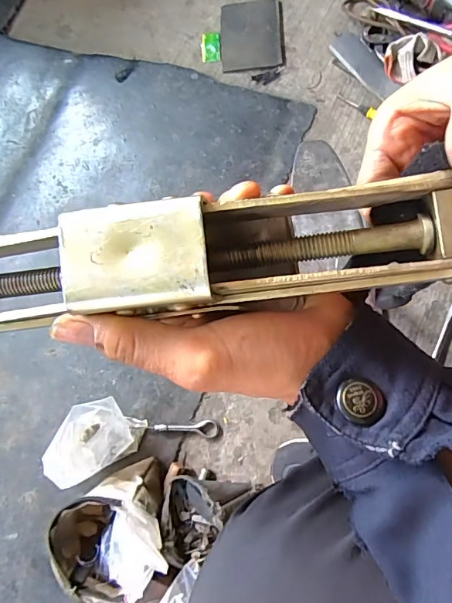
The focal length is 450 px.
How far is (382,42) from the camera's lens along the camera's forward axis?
0.710 m

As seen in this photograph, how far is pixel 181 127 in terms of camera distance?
75.9cm

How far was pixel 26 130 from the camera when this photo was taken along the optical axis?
30.86 inches

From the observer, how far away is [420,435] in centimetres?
18.0

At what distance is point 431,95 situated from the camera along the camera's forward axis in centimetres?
21.3

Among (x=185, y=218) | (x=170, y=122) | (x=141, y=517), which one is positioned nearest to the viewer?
(x=185, y=218)

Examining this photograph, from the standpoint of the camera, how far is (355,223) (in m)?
0.329

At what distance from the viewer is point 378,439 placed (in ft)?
0.590

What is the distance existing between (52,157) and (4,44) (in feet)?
0.791

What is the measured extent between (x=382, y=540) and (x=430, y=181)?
0.151 metres

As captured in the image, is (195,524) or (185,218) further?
(195,524)

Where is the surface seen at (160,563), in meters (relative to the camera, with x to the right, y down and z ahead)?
(-0.065, 0.273, 0.506)

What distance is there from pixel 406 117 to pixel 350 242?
0.279 feet

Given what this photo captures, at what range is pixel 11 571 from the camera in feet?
2.092

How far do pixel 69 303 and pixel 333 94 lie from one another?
2.303 feet

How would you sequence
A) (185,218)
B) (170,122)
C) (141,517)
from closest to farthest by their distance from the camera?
(185,218)
(141,517)
(170,122)

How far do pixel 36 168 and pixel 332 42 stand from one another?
553 mm

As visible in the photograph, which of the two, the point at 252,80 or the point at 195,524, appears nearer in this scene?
the point at 195,524

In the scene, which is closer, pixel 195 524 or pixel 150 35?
pixel 195 524

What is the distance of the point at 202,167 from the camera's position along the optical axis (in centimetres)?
73.7

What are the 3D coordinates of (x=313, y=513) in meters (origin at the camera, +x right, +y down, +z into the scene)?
(0.045, 0.104, 0.230)

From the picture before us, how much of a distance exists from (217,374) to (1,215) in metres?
0.701

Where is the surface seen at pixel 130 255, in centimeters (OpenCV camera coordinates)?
(-3.7, -2.0, 18.2)
